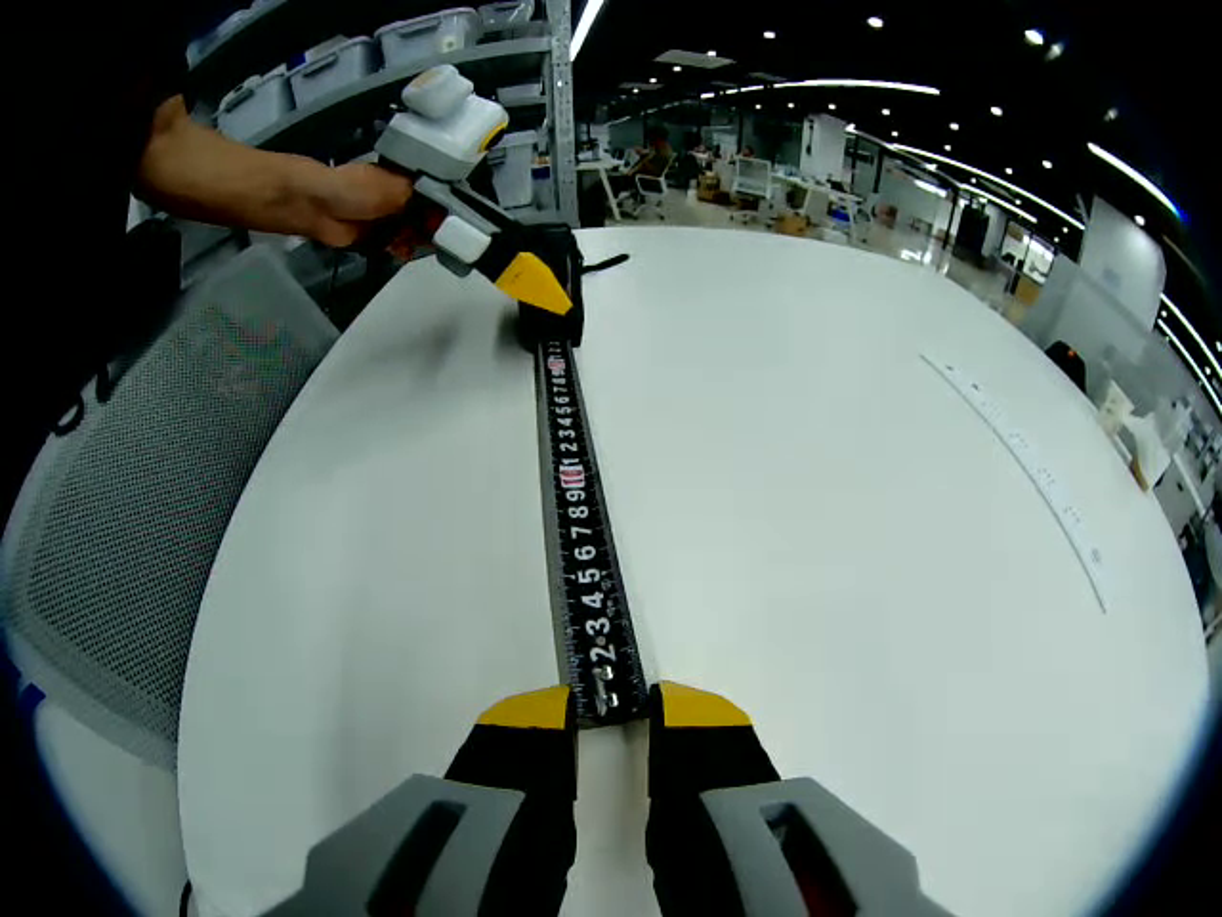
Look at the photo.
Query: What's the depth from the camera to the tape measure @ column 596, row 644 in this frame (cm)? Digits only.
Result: 12.1
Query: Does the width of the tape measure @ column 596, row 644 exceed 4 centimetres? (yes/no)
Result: no
